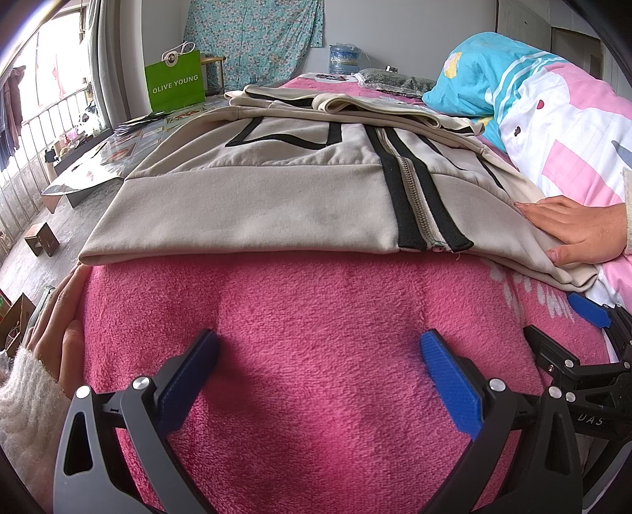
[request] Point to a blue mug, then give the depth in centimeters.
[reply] not in this picture
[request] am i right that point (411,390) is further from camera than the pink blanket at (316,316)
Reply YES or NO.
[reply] NO
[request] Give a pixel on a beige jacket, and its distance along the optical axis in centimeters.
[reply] (257,210), 14.6 cm
